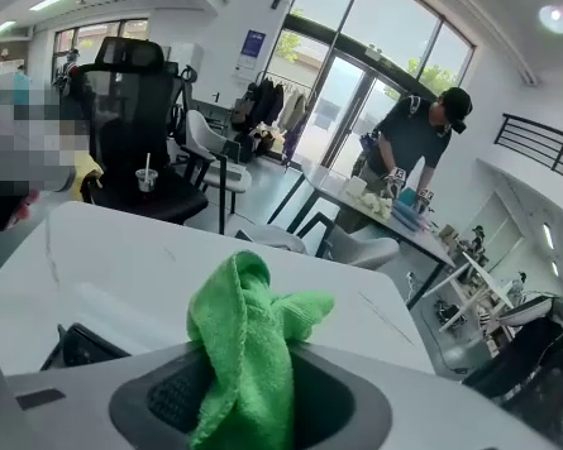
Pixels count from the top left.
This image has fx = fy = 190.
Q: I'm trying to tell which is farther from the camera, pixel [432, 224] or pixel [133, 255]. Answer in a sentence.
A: Ranking pixel [432, 224] and pixel [133, 255] by depth, the farther comes out as pixel [432, 224].
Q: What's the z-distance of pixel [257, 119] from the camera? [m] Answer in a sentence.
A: Pixel [257, 119] has a depth from the camera of 3.03 m.
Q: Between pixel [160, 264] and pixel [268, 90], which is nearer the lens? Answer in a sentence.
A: The nearer to the camera, of pixel [268, 90] and pixel [160, 264], is pixel [160, 264].
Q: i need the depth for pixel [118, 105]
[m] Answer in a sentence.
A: From the lens, pixel [118, 105] is about 0.66 m away.
